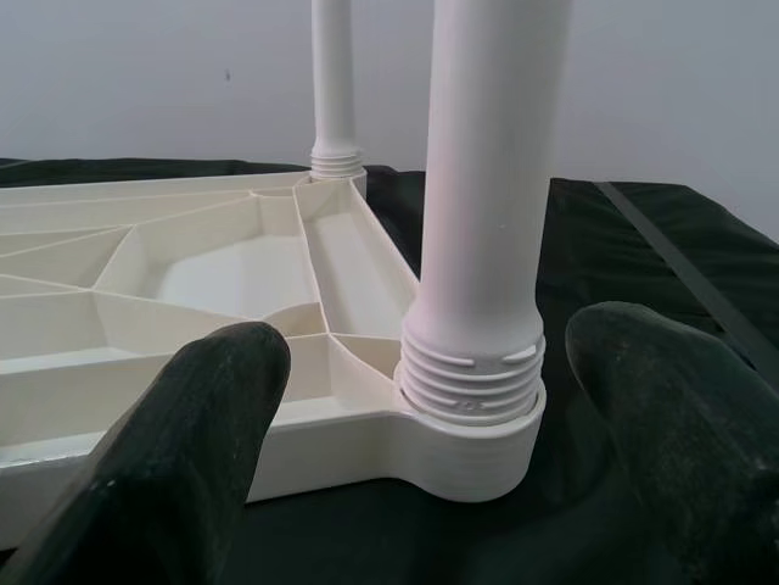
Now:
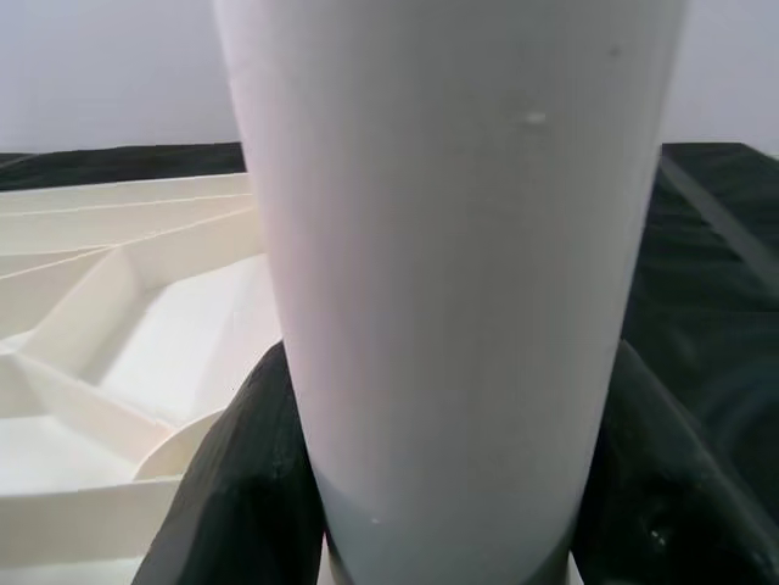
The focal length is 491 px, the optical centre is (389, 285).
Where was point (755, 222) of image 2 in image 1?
[686, 246]
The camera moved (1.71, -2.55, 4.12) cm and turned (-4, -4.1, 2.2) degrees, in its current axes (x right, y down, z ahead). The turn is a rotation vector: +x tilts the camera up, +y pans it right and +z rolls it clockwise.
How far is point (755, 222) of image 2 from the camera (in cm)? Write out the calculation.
Same point in image 1: (686, 246)
Lens distortion: small
Corrected for the turn = (686, 246) rotated by (4, 4.1, -2.2) degrees = (737, 196)
Shift in y = 196 − 222 = -26 px
Pixels from centre = 196 − 285 = -89 px
Depth = (focal length × move down − pixels from centre × move ahead) / shift = (491 × (-2.55) − (-89) × 4.12) / (-26) = (-1252.05 − (-366.68)) / (-26) = -885.37 / (-26) = 34.1 cm
